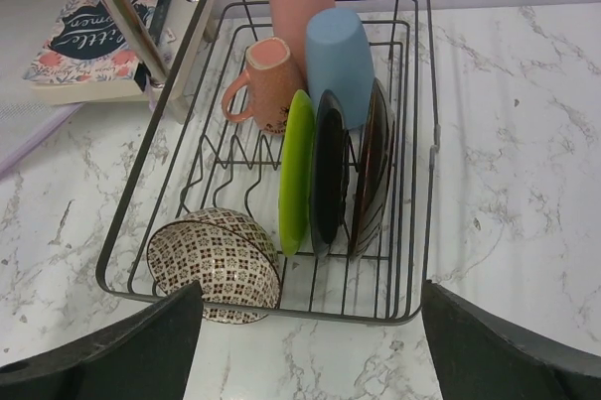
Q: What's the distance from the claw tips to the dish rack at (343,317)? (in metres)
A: 0.216
